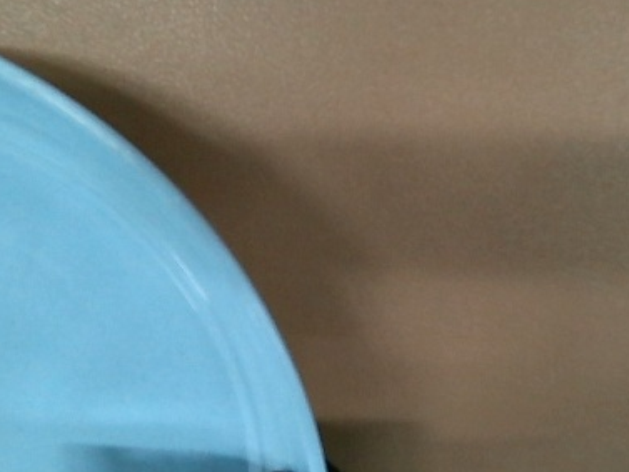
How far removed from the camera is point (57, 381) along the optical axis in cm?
15.1

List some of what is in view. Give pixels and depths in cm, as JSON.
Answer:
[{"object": "blue plate", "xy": [12, 336], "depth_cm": 14.9}]

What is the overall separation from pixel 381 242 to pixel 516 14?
0.183ft

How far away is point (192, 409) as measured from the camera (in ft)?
0.48

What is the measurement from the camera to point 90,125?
0.11 metres

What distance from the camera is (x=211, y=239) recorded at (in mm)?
120

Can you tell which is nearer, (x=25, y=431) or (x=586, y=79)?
(x=586, y=79)

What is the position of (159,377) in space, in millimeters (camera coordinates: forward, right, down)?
(146, -35, 32)

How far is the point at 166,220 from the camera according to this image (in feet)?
0.42

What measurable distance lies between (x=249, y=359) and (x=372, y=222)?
4.0cm

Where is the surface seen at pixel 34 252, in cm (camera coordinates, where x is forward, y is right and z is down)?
(14.3, -6.1, 0.4)

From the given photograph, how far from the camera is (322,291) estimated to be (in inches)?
5.75

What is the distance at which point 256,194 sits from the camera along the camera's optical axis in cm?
14.2

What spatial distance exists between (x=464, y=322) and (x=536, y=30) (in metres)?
0.07

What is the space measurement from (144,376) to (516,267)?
0.09 metres

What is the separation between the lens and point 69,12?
5.39 inches
